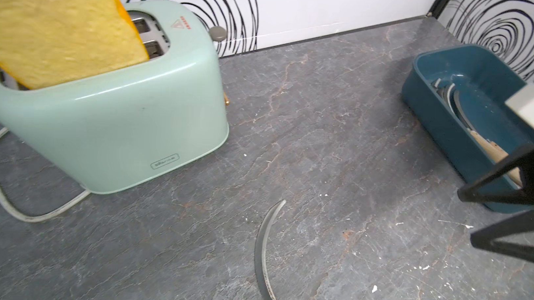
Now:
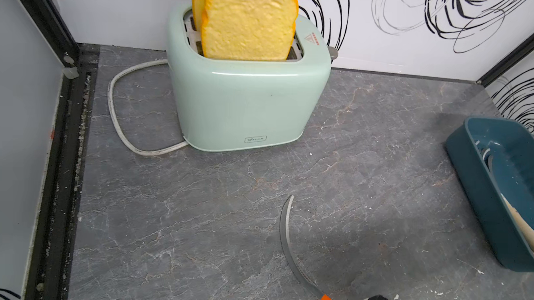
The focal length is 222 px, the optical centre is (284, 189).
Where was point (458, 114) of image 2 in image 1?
[411, 57]
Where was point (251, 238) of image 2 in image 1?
[186, 276]
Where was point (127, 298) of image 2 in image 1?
out of view
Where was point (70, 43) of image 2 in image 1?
out of view
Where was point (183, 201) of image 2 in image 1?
[96, 260]
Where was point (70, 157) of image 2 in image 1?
out of view
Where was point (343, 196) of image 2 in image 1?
[292, 190]
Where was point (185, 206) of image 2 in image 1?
[100, 265]
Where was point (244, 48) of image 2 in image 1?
[75, 63]
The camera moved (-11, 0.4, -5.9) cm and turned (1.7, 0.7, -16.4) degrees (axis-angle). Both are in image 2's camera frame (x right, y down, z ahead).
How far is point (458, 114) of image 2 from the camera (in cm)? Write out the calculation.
In image 1: (411, 57)
Lens distortion: small, but non-square pixels can throw off triangulation
Depth ≈ 65.7 cm
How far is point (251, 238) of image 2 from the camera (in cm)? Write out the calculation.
In image 1: (186, 276)
Lens distortion: small
Corrected for the turn = (186, 276) rotated by (-1.7, -0.7, 16.4) degrees = (160, 252)
Shift in x = 160 - 251 = -91 px
Pixels from centre = 160 - 284 = -124 px
Depth = (focal length · move right - pixels from centre · move ahead) / shift = (222 · (-11) - (-124) · (-5.9)) / (-91) = (-2442 - 731.6) / (-91) = -3173.6 / (-91) = 34.9 cm
